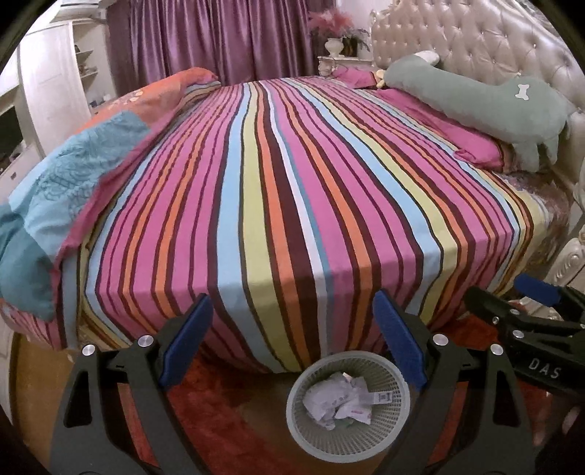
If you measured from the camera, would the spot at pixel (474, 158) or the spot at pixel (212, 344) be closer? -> The spot at pixel (212, 344) is closer to the camera.
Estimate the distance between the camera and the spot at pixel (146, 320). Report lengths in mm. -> 272 millimeters or so.
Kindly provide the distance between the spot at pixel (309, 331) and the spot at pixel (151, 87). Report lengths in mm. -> Somewhere around 1133 millimeters.
